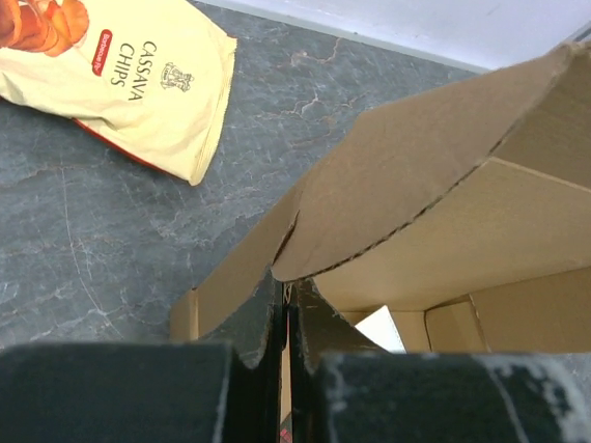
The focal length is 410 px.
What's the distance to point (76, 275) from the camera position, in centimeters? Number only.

28.3

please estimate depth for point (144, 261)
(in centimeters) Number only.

30.8

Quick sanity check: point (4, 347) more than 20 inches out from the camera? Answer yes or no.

No.

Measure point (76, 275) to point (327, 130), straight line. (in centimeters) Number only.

29.1

